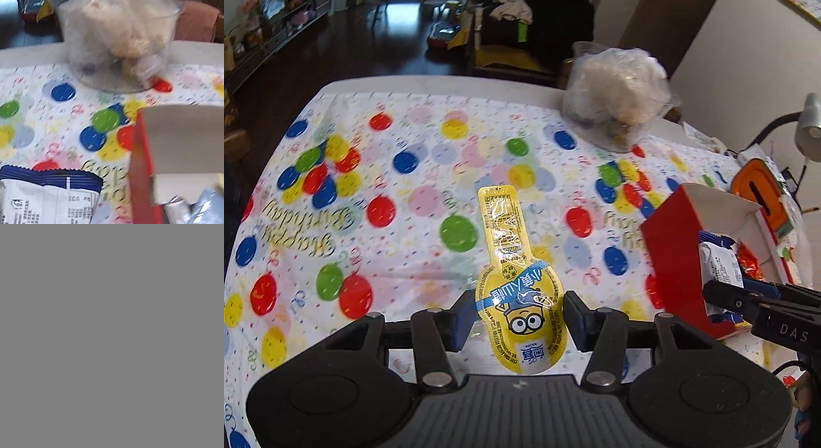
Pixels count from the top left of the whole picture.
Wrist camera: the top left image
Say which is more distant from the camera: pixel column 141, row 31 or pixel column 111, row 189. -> pixel column 141, row 31
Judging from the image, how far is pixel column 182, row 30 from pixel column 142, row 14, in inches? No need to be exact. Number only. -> 18
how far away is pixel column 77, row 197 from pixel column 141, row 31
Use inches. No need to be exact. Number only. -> 14
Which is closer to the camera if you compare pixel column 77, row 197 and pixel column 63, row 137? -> pixel column 77, row 197
